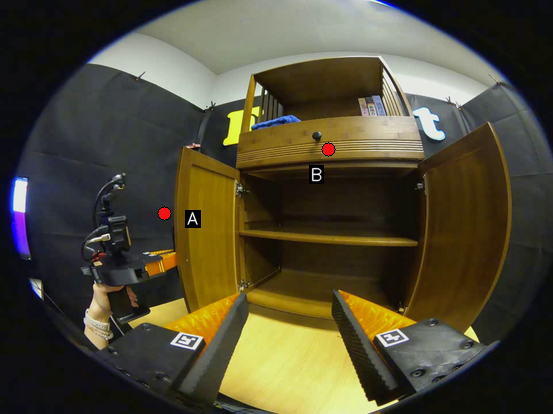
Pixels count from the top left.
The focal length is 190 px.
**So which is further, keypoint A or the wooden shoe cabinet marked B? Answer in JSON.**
{"result": "keypoint A"}

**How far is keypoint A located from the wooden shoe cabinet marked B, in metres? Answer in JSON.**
{"result_m": 0.944}

